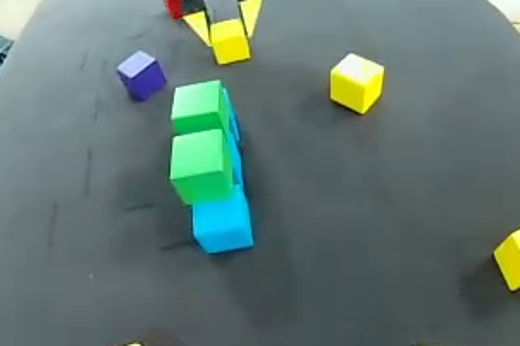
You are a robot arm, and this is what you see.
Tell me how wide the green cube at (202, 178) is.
My estimate is 3.3 cm.
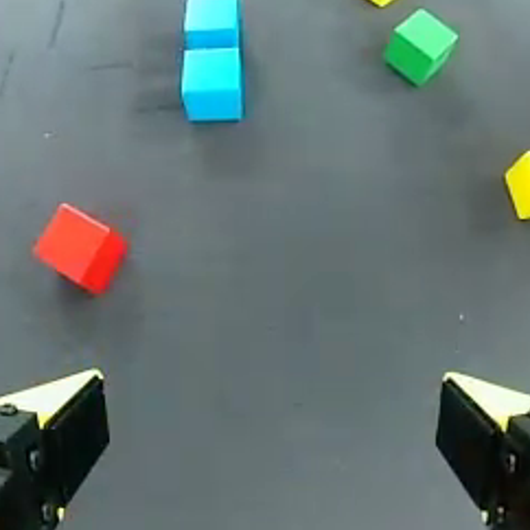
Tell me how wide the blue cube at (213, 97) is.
My estimate is 3.1 cm.
